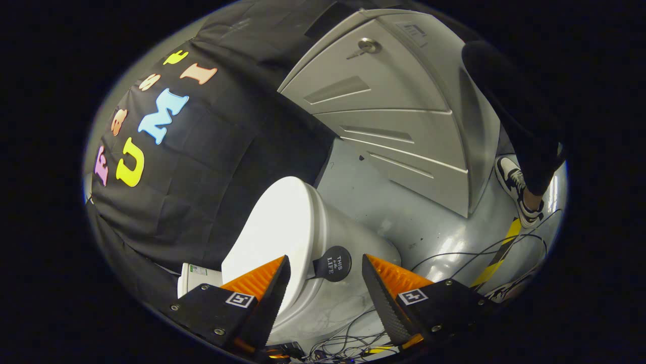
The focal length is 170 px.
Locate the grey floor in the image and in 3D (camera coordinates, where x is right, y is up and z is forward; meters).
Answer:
(419, 222), at (0.288, -0.123, 0.460)

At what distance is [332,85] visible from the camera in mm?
185

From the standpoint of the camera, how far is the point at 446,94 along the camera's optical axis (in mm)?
86

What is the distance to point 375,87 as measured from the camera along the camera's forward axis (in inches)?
5.53

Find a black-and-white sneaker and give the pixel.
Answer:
(517, 192)

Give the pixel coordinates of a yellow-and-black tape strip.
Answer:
[499,255]

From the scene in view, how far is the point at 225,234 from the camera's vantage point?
85.6cm

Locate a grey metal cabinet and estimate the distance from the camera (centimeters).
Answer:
[383,106], 16.9 centimeters

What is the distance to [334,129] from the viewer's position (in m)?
0.402

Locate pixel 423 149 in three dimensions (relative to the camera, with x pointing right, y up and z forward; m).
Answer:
(0.139, 0.066, 0.206)

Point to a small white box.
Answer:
(199,278)

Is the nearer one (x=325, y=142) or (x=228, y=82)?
(x=228, y=82)

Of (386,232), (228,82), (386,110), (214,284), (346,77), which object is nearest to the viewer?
(346,77)

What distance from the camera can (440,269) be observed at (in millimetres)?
334

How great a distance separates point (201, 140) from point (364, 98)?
93.2 cm

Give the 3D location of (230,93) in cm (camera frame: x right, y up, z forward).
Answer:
(-58.2, 65.4, 69.6)

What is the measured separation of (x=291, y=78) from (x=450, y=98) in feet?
0.816

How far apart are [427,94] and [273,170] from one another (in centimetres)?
95.1

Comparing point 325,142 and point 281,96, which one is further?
point 325,142

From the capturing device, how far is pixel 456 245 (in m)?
0.339

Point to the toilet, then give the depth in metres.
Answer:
(323,237), 0.183 metres

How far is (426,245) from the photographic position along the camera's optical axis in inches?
16.19

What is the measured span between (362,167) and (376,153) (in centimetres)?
34.1
